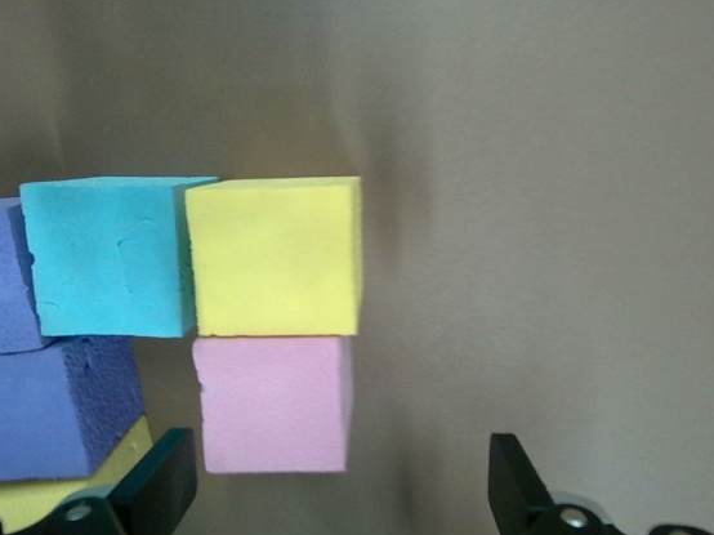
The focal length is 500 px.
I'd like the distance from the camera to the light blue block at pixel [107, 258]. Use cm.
20
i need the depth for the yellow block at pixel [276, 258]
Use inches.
8
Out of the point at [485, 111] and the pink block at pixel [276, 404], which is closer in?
pink block at pixel [276, 404]
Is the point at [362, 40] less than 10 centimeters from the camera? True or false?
False.
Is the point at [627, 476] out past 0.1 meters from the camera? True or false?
True.
